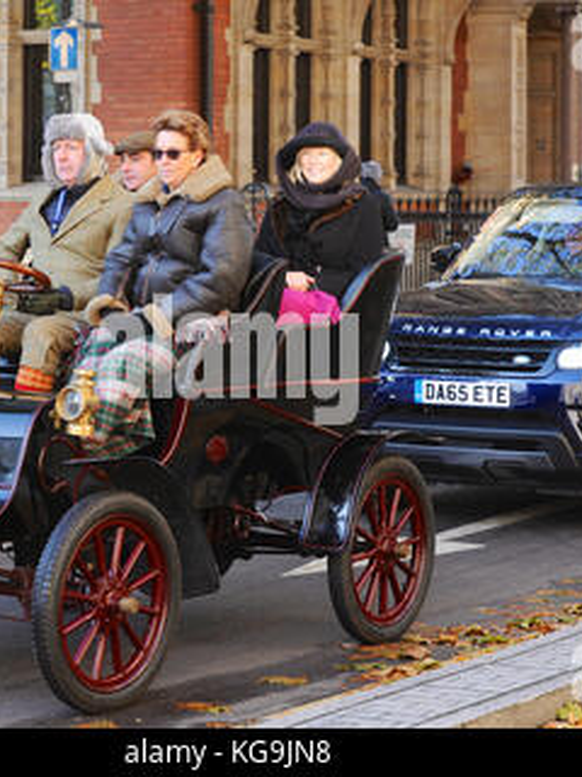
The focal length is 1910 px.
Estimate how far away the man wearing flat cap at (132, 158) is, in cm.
724.2
